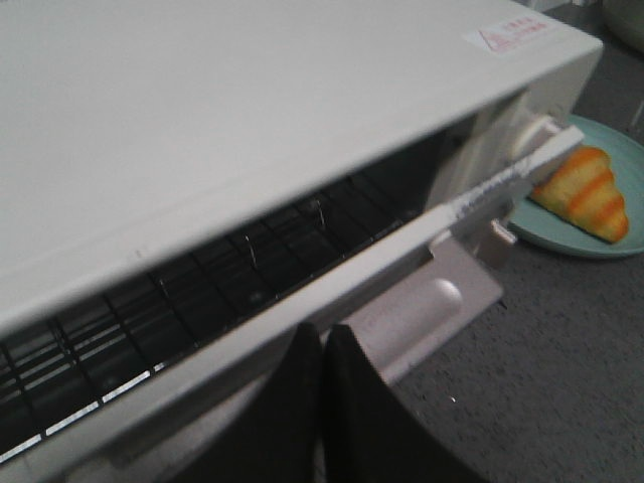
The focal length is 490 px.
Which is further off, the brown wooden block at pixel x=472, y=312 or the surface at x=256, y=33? I can't tell, because I don't see any brown wooden block.
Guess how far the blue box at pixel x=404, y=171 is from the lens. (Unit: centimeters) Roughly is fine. The camera can't see the blue box from here.
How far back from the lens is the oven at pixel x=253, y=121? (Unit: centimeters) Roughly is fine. About 16 cm.
